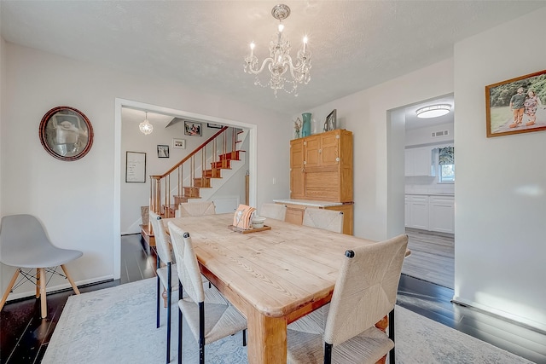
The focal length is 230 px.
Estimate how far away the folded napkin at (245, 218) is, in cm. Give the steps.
Edges: (246, 205), (240, 229)
True size ≈ 21.3 cm
Size in the image = √((246 - 240)² + (229 - 205)²) = 25 px
Distance = focal length × true size / size in the image = 230 × 21.3 / 25 = 196.0 cm
